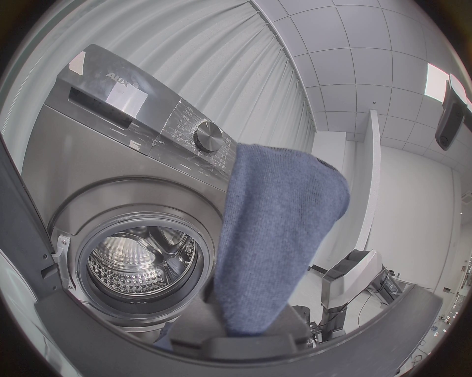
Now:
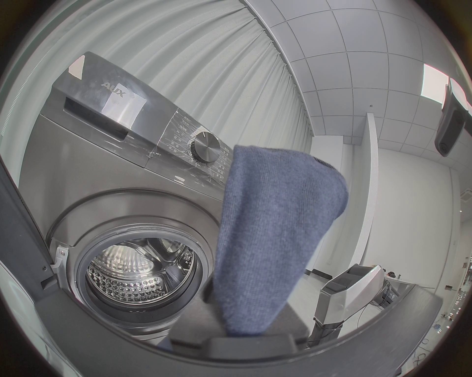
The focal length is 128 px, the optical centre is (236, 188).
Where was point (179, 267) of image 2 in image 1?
[180, 260]
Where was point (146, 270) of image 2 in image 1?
[147, 262]
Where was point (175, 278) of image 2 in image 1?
[176, 270]
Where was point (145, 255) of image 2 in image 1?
[147, 248]
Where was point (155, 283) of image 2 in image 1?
[157, 275]
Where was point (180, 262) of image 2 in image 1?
[181, 254]
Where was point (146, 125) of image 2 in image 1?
[150, 114]
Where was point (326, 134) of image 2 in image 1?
[328, 130]
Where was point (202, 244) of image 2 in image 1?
[204, 234]
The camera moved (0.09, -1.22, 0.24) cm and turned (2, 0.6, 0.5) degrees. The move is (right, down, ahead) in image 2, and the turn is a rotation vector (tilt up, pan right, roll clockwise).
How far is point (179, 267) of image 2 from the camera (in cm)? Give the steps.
Same point in image 1: (180, 260)
Lens distortion: too large to triangulate
Depth by eye ≈ 51.4 cm
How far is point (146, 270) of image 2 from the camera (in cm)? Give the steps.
Same point in image 1: (147, 262)
Lens distortion: too large to triangulate
Depth by eye ≈ 44.0 cm
